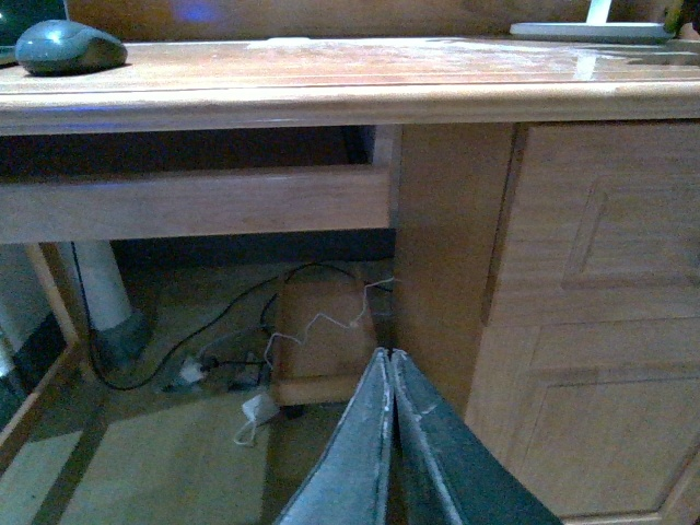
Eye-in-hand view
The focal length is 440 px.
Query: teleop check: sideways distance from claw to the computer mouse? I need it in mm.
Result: Left 252 millimetres
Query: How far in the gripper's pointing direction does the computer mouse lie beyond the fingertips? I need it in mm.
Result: 322 millimetres
